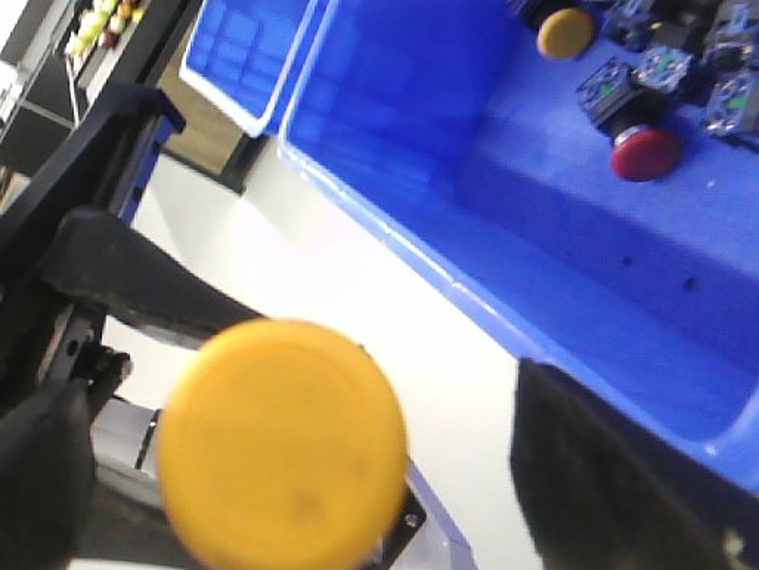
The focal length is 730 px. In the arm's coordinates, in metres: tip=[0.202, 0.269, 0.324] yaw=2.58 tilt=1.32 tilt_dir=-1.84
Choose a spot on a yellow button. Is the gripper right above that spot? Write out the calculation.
Yellow button: pixel (282, 439)
Going straight down, the gripper lands at: (305, 426)
Offset right in the image ≈ 0.004 m
Offset up in the image ≈ -0.008 m
Image right, in the arm's axes = (cos(yaw), sin(yaw)) = (cos(2.58), sin(2.58)) = (-0.846, 0.533)
Image up, in the arm's axes = (-sin(yaw), cos(yaw)) = (-0.533, -0.846)
Move = offset right × image right + offset up × image up = 0.004 × (-0.846, 0.533) + (-0.008) × (-0.533, -0.846) = (0.001, 0.009) m
New position = tip + move = (0.202, 0.269) + (0.001, 0.009) = (0.203, 0.278) m
Distance to move = √(0.001² + 0.009²) = 0.009 m
Lined up (within 0.02 m)? 0.009 < 0.02, so yes
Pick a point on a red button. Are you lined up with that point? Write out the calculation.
Red button: pixel (650, 154)
Going straight down, the gripper lands at: (305, 426)
Offset right in the image ≈ 0.013 m
Offset up in the image ≈ 0.275 m
Image right, in the arm's axes = (cos(yaw), sin(yaw)) = (cos(2.58), sin(2.58)) = (-0.846, 0.533)
Image up, in the arm's axes = (-sin(yaw), cos(yaw)) = (-0.533, -0.846)
Move = offset right × image right + offset up × image up = 0.013 × (-0.846, 0.533) + 0.275 × (-0.533, -0.846) = (-0.158, -0.226) m
New position = tip + move = (0.202, 0.269) + (-0.158, -0.226) = (0.044, 0.043) m
Distance to move = √((-0.158)² + (-0.226)²) = 0.276 m
Lined up (within 0.02 m)? 0.276 ≥ 0.02, so no
